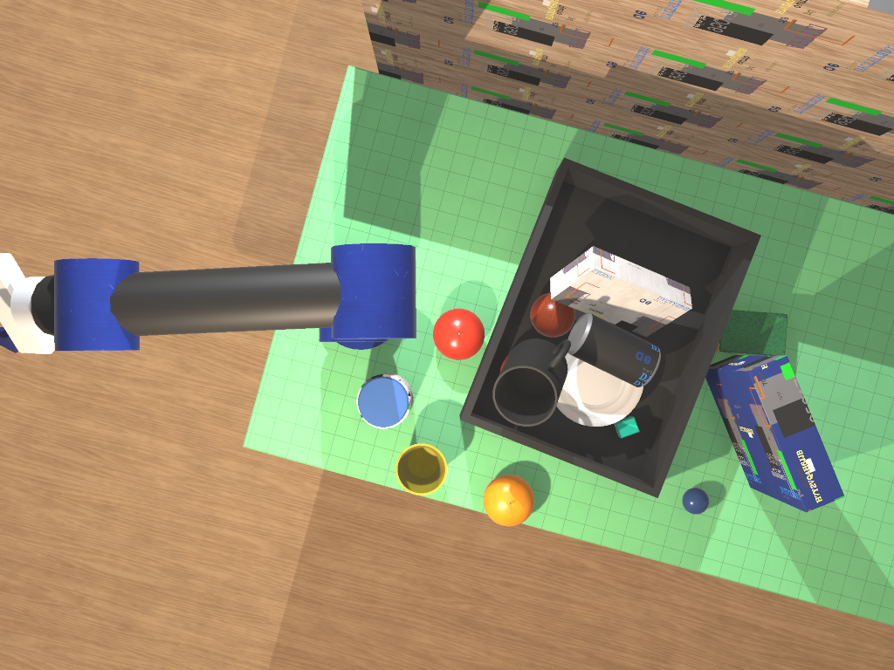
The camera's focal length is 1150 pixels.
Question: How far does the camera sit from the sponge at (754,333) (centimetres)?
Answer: approx. 170 centimeters

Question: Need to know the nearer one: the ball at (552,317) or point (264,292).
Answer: point (264,292)

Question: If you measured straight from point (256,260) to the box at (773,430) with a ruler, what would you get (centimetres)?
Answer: approx. 148 centimeters

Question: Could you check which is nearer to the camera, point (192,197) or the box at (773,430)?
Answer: the box at (773,430)

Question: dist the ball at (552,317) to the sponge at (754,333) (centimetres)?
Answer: approx. 31 centimeters

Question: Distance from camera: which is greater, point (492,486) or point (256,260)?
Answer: point (256,260)

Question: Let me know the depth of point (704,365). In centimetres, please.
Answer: approx. 162 centimeters

